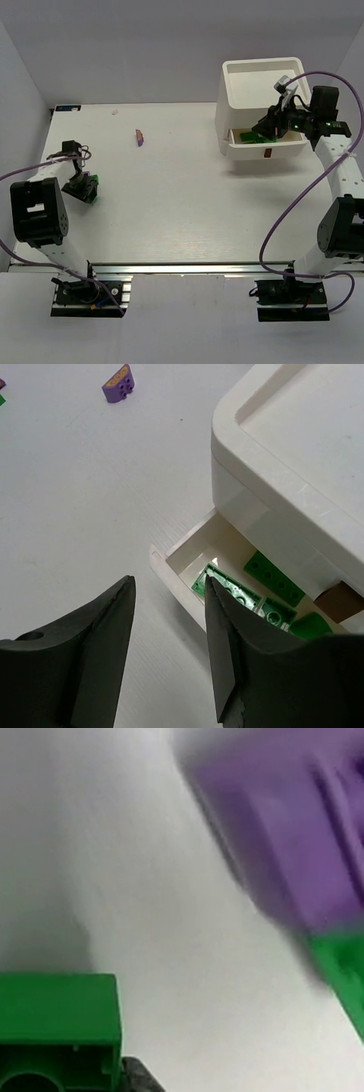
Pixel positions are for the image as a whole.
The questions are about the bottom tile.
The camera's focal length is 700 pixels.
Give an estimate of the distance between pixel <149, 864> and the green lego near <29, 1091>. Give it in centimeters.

Somewhere around 4.8 centimetres.

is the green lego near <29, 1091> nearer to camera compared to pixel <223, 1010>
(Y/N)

Y

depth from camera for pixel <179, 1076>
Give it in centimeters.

16.5 centimetres or so.

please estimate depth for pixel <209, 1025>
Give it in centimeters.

The camera is 15.8 centimetres from pixel <209, 1025>.

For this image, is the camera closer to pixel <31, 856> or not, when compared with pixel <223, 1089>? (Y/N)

Y

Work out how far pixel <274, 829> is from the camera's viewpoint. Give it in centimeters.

Estimated at 11.2 centimetres.

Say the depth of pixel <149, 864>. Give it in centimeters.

It's 13.4 centimetres away.

